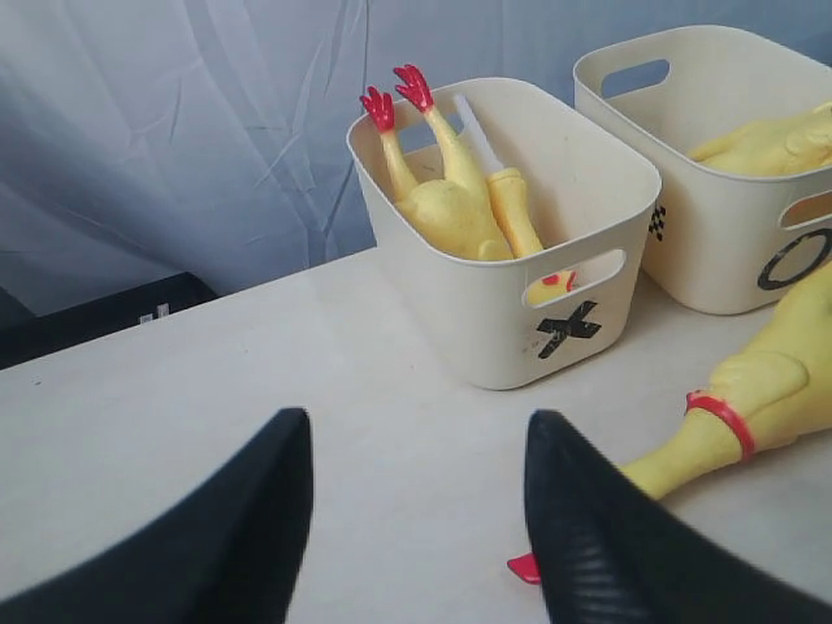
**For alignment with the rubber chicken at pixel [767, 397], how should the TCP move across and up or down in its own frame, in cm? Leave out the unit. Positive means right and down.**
(+21, +13)

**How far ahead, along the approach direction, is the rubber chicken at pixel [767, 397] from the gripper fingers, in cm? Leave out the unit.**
25

